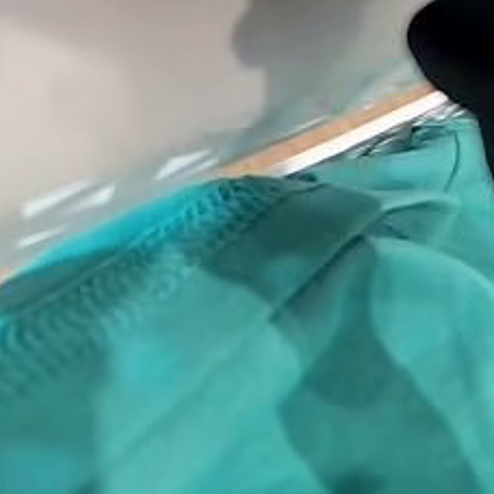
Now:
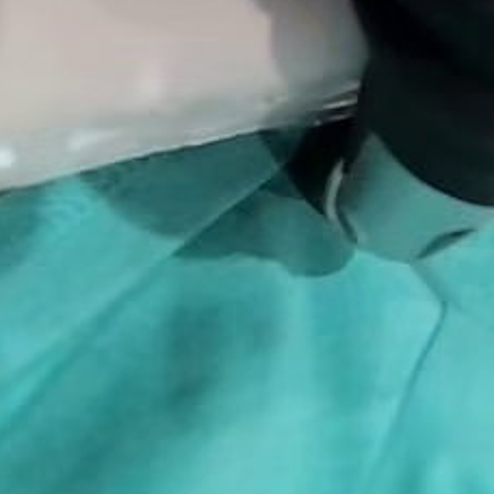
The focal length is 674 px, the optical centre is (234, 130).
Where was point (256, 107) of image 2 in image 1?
moved
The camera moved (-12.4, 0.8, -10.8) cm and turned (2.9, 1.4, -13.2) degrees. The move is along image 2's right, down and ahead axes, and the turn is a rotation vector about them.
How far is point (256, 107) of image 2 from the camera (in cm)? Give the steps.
In image 1: it moved, so can't triangulate
Depth ≈ 8.7 cm
